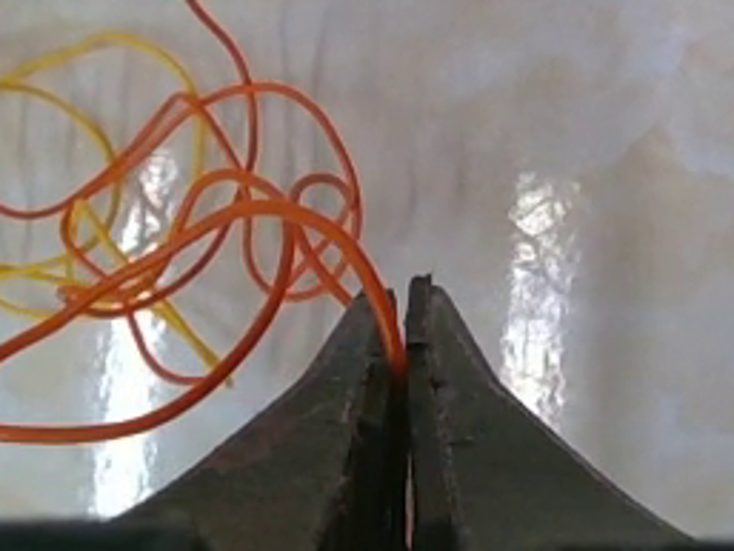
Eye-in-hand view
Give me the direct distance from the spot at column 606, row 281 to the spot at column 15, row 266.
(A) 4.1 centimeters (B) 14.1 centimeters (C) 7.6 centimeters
B
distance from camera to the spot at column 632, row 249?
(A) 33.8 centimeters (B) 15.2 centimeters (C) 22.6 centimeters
C
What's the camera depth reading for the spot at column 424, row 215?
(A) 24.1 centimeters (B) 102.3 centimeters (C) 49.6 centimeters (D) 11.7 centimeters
A
